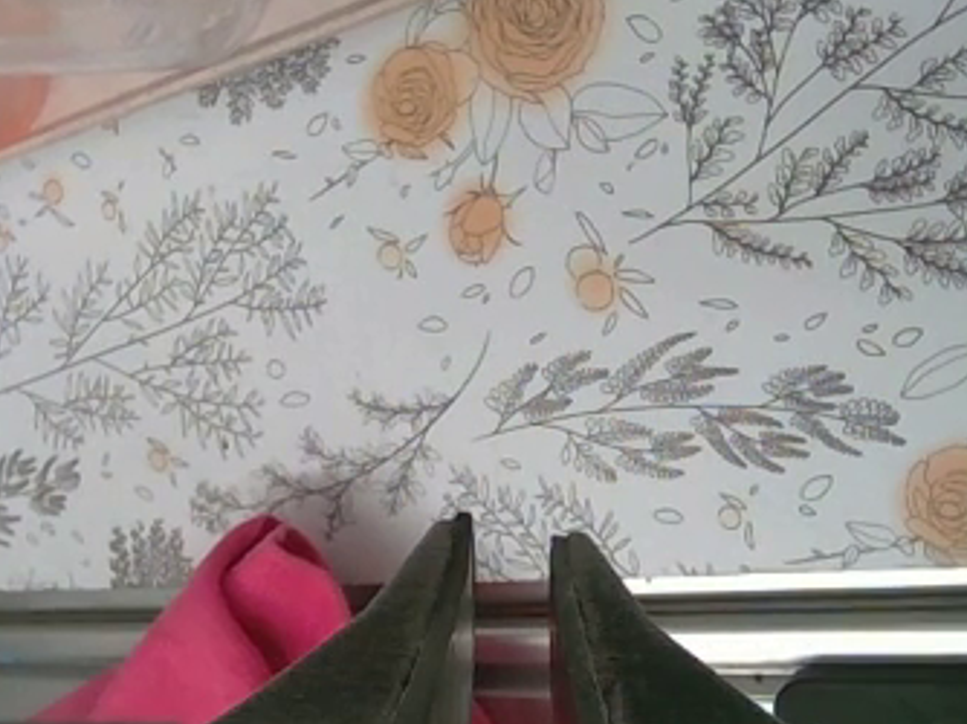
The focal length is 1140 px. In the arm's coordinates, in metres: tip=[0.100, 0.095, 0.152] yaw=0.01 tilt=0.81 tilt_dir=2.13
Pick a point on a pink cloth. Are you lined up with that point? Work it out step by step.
Pink cloth: pixel (264, 600)
Going straight down, the gripper lands at: (809, 383)
Offset right in the image ≈ -0.136 m
Offset up in the image ≈ -0.067 m
Image right, in the arm's axes = (cos(yaw), sin(yaw)) = (cos(0.01), sin(0.01)) = (1.000, 0.010)
Image up, in the arm's axes = (-sin(yaw), cos(yaw)) = (-0.010, 1.000)
Move = offset right · image right + offset up · image up = -0.136 · (1.000, 0.010) + (-0.067) · (-0.010, 1.000) = (-0.135, -0.068) m
Target = tip + move = (0.100, 0.095) + (-0.135, -0.068) = (-0.035, 0.027) m
Distance to move = √((-0.135)² + (-0.068)²) = 0.151 m
Lined up (within 0.02 m)? 0.151 ≥ 0.02, so no
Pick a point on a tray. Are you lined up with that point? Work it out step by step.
Tray: pixel (322, 1)
Going straight down, the gripper lands at: (809, 383)
Offset right in the image ≈ -0.139 m
Offset up in the image ≈ 0.095 m
Image right, in the arm's axes = (cos(yaw), sin(yaw)) = (cos(0.01), sin(0.01)) = (1.000, 0.010)
Image up, in the arm's axes = (-sin(yaw), cos(yaw)) = (-0.010, 1.000)
Move = offset right · image right + offset up · image up = -0.139 · (1.000, 0.010) + 0.095 · (-0.010, 1.000) = (-0.140, 0.094) m
Target = tip + move = (0.100, 0.095) + (-0.140, 0.094) = (-0.040, 0.189) m
Distance to move = √((-0.140)² + 0.094²) = 0.169 m
Lined up (within 0.02 m)? 0.169 ≥ 0.02, so no
